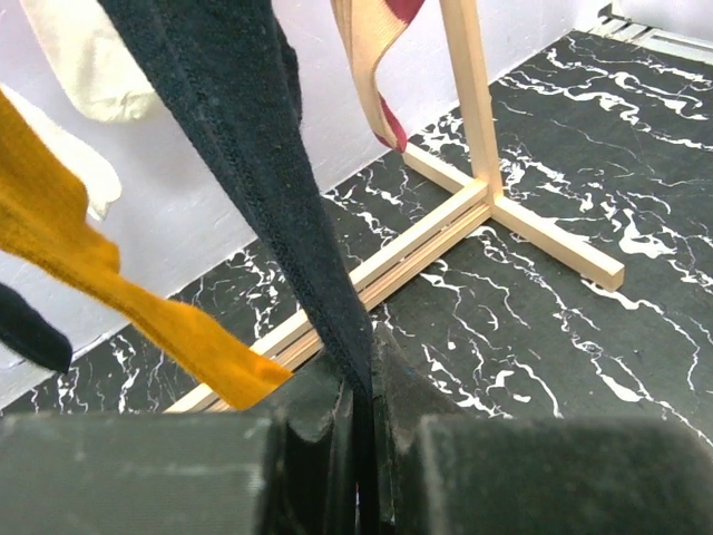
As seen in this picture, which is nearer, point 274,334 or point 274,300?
point 274,334

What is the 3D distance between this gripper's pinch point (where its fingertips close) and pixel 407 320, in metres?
0.263

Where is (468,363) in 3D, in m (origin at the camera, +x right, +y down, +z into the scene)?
(0.086, 0.074, 0.364)

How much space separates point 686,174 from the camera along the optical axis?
0.407 metres

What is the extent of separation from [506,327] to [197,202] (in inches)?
12.82

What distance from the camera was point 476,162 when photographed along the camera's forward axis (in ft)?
1.347

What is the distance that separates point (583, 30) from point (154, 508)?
2.390ft

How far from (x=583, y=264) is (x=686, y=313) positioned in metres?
0.078

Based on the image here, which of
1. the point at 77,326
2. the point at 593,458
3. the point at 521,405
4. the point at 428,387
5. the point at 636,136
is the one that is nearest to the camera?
the point at 593,458

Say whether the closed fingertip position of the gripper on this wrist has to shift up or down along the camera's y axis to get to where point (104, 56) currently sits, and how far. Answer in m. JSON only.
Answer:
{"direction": "up", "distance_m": 0.171}

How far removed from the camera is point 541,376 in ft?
1.110

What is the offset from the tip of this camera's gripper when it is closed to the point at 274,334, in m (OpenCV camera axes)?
(-0.068, 0.035, 0.237)

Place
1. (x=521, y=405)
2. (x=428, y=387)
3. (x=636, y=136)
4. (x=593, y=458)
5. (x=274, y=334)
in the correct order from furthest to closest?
(x=636, y=136)
(x=274, y=334)
(x=521, y=405)
(x=428, y=387)
(x=593, y=458)

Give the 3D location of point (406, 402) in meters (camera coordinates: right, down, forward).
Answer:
(0.008, 0.023, 0.081)

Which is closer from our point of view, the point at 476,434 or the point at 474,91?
the point at 476,434

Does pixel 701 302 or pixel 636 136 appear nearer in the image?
pixel 701 302

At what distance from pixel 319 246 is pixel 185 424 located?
5.4 cm

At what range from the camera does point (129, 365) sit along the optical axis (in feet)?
1.588

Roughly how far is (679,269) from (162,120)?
1.480ft

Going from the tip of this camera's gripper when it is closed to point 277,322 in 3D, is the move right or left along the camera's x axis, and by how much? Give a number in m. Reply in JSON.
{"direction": "left", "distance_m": 0.076}

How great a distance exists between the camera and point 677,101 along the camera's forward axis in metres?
0.468

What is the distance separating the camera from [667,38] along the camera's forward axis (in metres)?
0.563

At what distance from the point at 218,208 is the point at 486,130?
0.936 feet

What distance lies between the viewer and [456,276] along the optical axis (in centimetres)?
42.1

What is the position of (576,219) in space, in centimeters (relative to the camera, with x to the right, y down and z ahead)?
(19.4, -4.3, 41.7)

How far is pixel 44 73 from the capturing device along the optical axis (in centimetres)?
38.6

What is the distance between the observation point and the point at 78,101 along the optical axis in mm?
368
